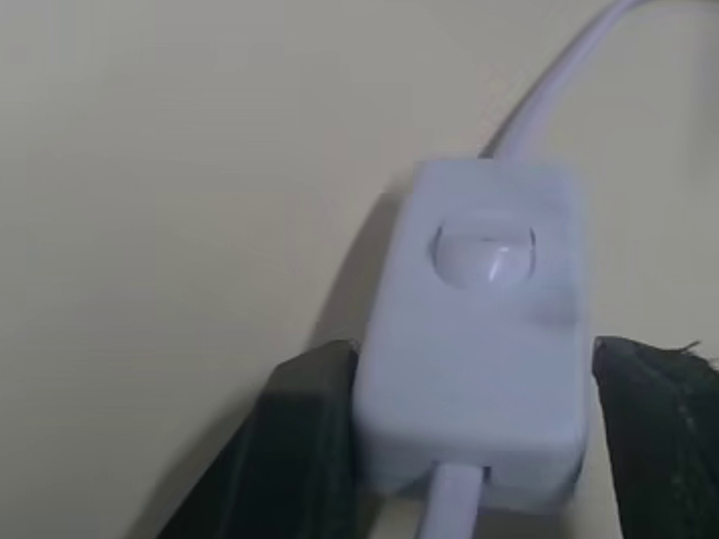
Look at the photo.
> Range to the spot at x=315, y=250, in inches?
about 4.8 in
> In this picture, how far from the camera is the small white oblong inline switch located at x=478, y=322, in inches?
about 3.6 in
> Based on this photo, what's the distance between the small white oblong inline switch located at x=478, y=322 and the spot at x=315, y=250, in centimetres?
about 3.7 cm
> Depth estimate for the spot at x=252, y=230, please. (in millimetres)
about 121 mm
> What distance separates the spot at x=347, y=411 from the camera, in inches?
about 3.4 in
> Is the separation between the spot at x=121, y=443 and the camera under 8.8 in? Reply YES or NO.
YES
